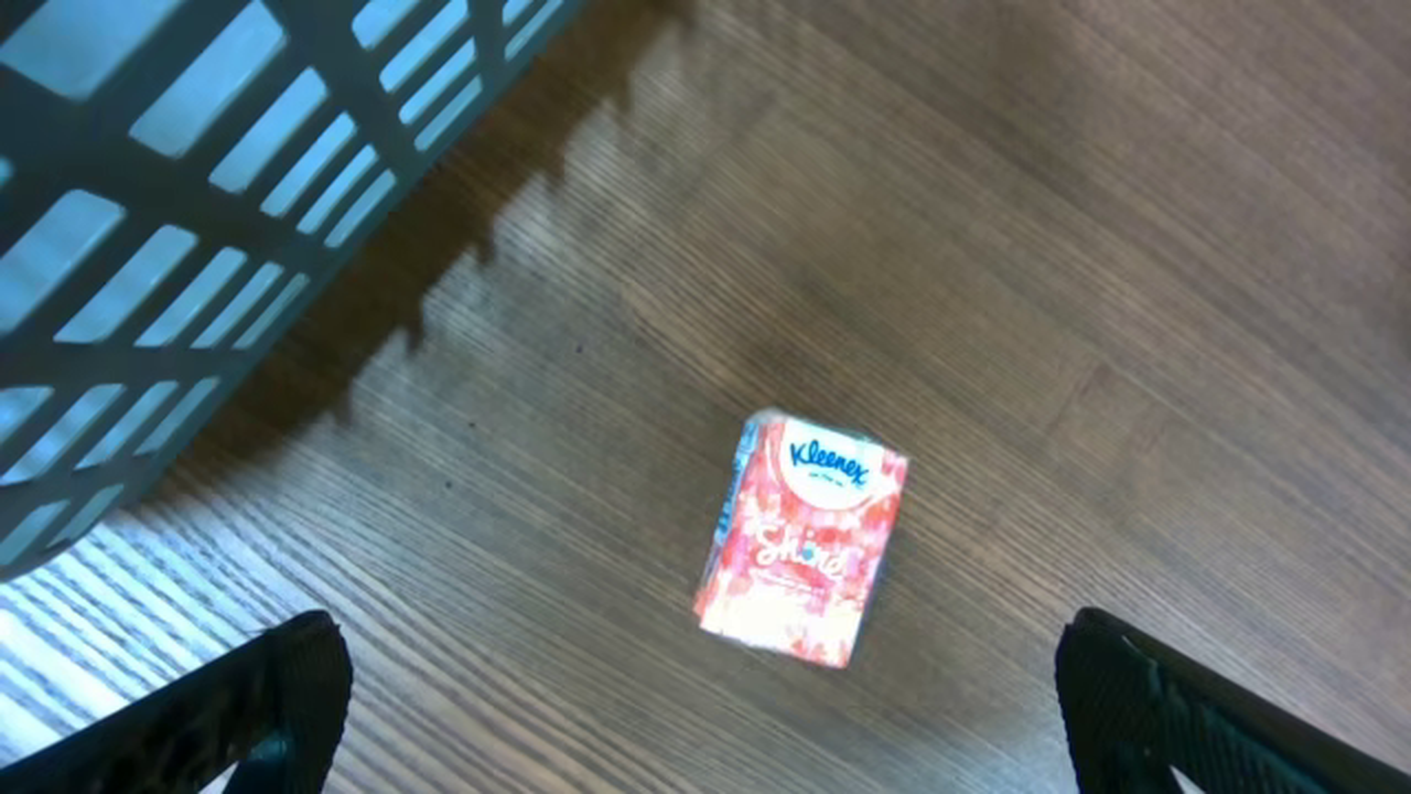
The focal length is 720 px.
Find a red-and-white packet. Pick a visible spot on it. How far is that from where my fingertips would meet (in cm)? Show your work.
Where the fingertips would meet: at (700, 651), depth ≈ 9.5 cm
Red-and-white packet: at (821, 477), depth ≈ 23.6 cm
Forward = object depth - fingertip depth = 23.6 - 9.5 = 14.1 cm
Right of the fingertips ≈ 3.8 cm
Down from the fingertips ≈ -0.8 cm
Total distance = √(forward² + right² + down²) = √(14.1² + 3.8² + (-0.8)²) = 14.6 cm
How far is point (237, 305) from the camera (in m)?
0.170
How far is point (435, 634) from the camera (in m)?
0.245
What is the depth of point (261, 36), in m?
0.112
